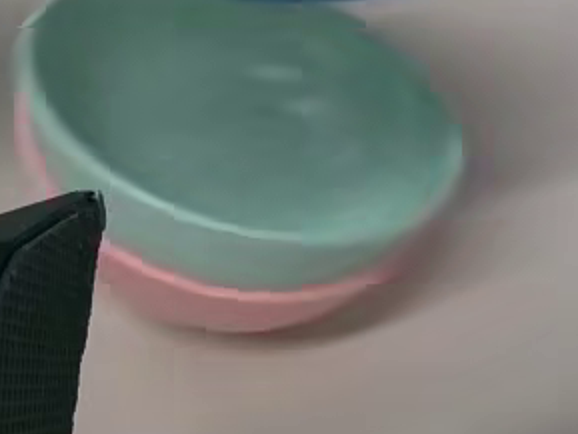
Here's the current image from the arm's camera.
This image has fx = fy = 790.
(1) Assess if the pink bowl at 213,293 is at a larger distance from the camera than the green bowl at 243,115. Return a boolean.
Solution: false
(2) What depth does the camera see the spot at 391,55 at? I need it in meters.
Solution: 0.263 m
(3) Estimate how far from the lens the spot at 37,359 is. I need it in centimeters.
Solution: 7.9 cm
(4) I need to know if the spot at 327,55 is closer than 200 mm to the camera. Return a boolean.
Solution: false
